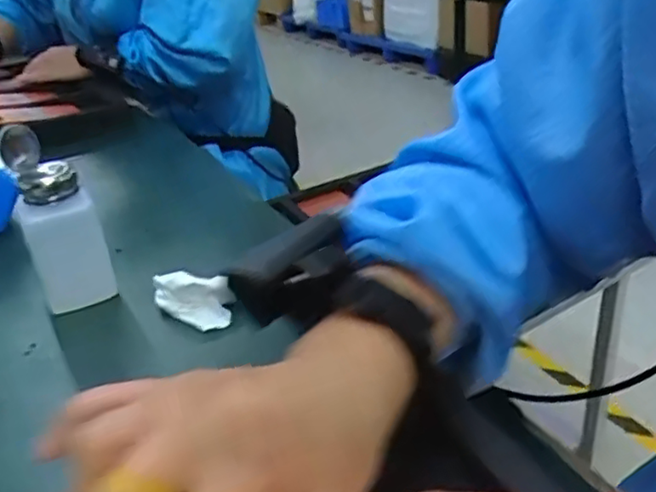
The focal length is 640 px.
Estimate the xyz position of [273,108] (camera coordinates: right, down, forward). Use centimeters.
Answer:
(-11.0, -27.7, 128.4)

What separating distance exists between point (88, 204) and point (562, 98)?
32.4 cm

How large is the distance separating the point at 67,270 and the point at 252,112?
0.766 meters

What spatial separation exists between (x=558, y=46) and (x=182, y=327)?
0.302 m

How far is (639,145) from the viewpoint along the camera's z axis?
0.266 m

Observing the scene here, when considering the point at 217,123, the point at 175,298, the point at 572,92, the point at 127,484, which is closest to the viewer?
the point at 127,484

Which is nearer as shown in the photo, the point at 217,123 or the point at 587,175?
the point at 587,175

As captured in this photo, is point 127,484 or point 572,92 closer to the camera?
point 127,484

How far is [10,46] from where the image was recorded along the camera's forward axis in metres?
1.150

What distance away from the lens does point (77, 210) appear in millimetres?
451

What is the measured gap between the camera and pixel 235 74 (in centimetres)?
107.7

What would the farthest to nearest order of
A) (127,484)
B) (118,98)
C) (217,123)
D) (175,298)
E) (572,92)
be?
1. (217,123)
2. (118,98)
3. (175,298)
4. (572,92)
5. (127,484)

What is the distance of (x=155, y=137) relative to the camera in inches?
38.52

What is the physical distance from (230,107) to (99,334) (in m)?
0.726

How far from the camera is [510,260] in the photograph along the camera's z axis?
0.325 metres

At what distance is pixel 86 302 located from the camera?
481mm

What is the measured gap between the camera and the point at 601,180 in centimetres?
29.4

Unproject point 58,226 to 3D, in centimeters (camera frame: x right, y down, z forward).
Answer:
(-18.9, -1.3, 44.4)

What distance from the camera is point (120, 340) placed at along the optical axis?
0.449 meters

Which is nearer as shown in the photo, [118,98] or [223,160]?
[118,98]

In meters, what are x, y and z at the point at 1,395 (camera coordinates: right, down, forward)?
(-0.211, 0.096, 0.410)

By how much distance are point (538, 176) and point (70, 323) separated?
34.5 cm

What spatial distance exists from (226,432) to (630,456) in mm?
1229
